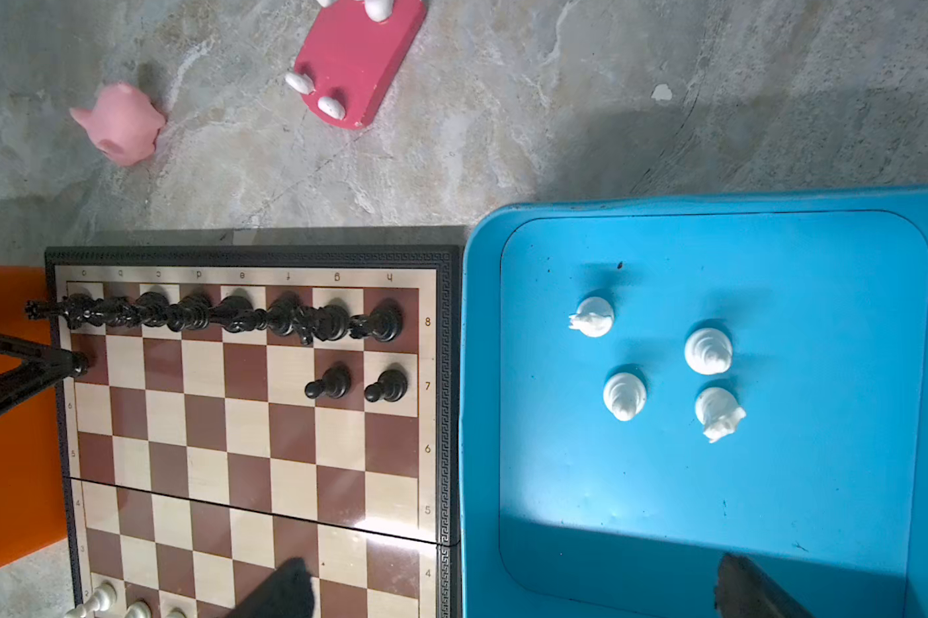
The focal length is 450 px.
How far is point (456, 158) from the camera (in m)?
0.231
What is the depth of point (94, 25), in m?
0.285
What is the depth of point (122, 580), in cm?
29.8
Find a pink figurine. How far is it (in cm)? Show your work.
Position in the image: (122, 117)
Opposite edges: (95, 145), (151, 102)
Size in pixels = √((151 - 95)² + (145 - 102)²) = 71 px
Real size ≈ 3.9 cm
Depth = focal length × real size / size in pixels = 450 × 3.9 / 71 = 24.7 cm
